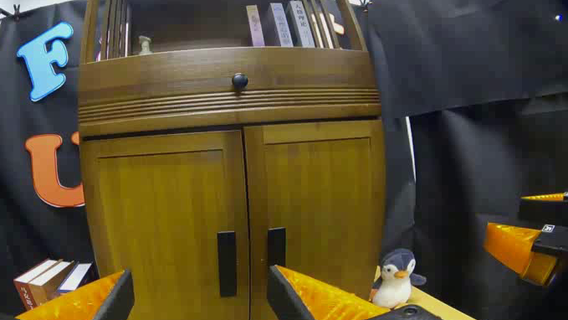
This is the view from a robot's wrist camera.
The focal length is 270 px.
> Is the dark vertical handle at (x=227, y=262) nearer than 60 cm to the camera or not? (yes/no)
Yes.
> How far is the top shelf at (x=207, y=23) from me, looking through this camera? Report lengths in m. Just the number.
0.727
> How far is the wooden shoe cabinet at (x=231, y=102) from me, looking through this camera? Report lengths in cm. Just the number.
40.2
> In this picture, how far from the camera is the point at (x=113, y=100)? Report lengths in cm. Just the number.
34.3
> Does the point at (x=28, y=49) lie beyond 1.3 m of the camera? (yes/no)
No.
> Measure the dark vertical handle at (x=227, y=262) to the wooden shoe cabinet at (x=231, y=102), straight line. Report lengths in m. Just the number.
0.286
